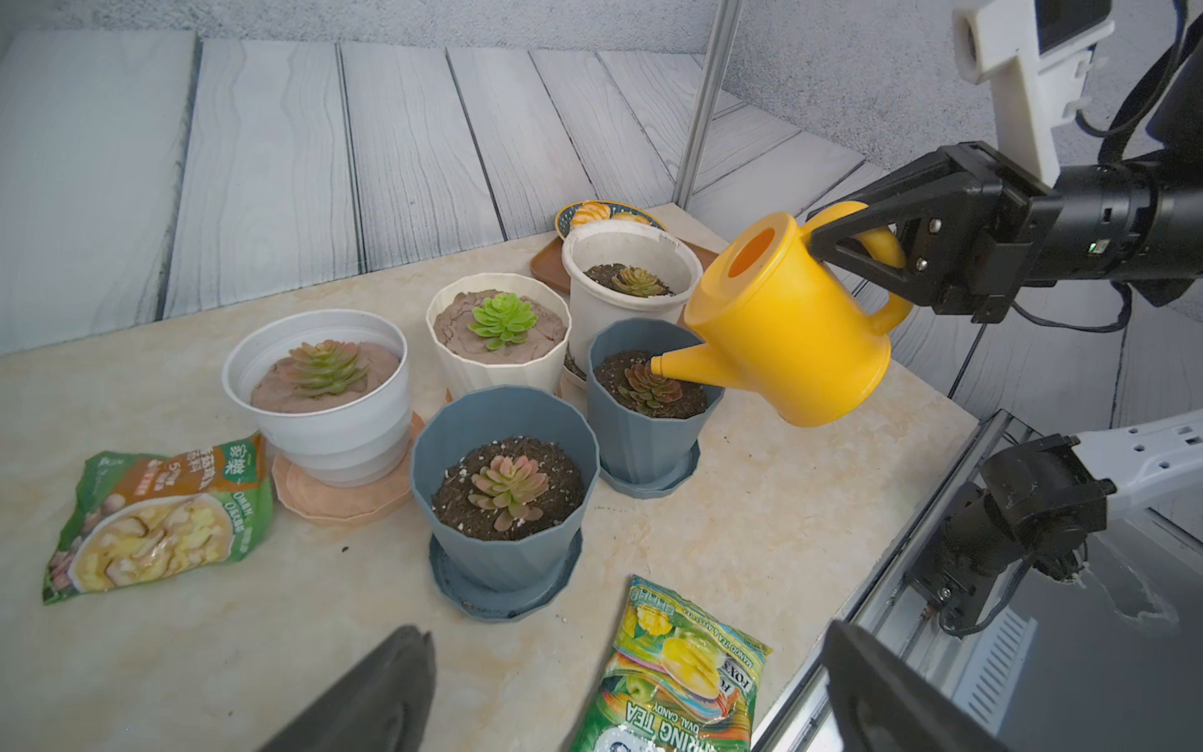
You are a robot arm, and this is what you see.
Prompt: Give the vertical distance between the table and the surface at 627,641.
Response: 23 mm

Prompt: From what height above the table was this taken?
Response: 396 mm

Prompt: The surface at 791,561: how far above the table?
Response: 0 mm

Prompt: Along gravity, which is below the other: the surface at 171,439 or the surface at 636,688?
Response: the surface at 171,439

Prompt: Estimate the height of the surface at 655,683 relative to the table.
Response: 27 mm

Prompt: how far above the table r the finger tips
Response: 293 mm

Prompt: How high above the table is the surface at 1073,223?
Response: 335 mm

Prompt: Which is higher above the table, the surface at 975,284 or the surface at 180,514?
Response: the surface at 975,284

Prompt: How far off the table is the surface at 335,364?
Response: 113 mm

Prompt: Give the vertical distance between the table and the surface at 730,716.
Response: 27 mm

